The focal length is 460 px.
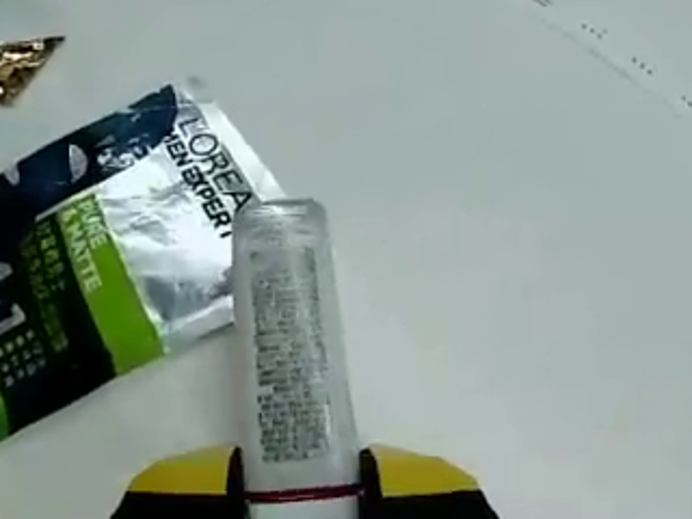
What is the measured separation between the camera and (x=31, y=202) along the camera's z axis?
0.507ft

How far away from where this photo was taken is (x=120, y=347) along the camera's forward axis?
131 mm

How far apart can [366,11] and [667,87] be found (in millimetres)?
203

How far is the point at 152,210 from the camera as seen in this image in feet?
0.514

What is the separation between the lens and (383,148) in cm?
18.2

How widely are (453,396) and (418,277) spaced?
42 mm

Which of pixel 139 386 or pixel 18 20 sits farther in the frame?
pixel 18 20

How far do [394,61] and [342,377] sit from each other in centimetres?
16.4

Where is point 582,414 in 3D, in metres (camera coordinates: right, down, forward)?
(0.080, 0.052, 0.133)

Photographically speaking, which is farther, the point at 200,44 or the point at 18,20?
the point at 18,20

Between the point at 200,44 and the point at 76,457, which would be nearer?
the point at 76,457

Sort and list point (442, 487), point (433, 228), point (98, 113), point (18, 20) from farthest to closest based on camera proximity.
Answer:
point (18, 20)
point (98, 113)
point (433, 228)
point (442, 487)

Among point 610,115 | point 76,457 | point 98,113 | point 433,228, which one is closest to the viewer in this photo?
point 76,457

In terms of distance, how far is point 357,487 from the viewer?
98mm

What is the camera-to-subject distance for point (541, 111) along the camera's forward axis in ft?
0.663

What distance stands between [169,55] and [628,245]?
23.6 cm

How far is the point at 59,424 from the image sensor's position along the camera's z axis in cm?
11.9

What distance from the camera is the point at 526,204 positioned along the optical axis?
0.173m

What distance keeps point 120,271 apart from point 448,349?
0.112 meters

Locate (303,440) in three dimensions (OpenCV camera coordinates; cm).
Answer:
(-0.9, 4.2, 10.1)

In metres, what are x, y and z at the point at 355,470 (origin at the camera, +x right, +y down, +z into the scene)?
(0.003, 0.050, 0.101)

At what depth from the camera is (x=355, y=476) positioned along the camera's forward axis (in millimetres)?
99

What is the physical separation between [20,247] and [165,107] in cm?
8.8
